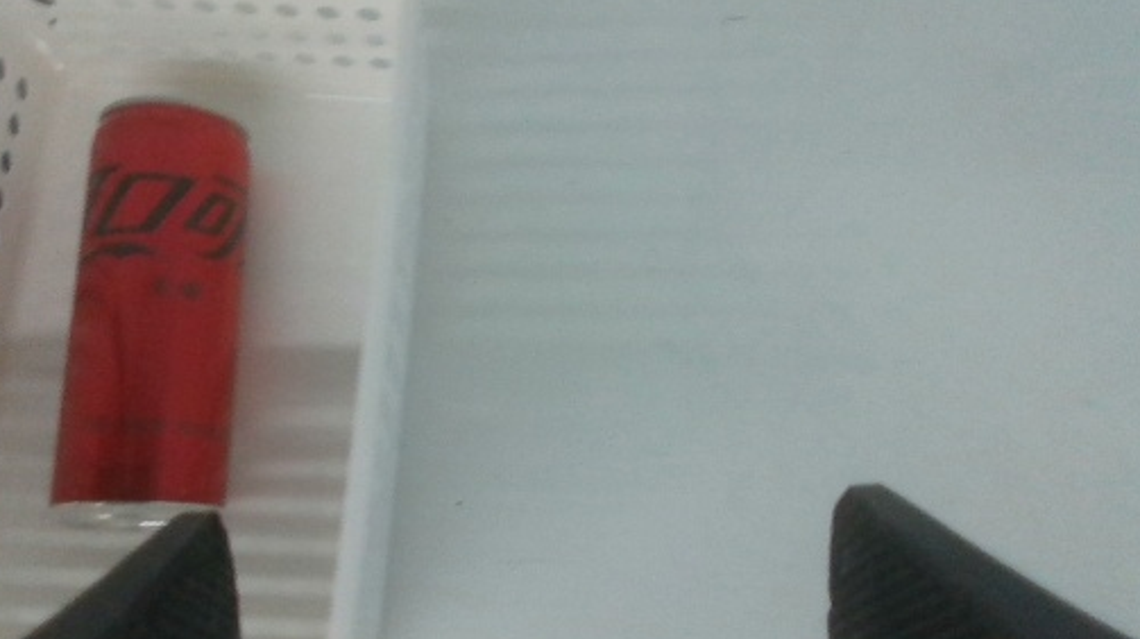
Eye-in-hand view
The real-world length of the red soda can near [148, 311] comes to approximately 13.1 cm.
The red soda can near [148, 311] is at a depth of 33.3 cm.
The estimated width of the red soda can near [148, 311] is 5.4 cm.
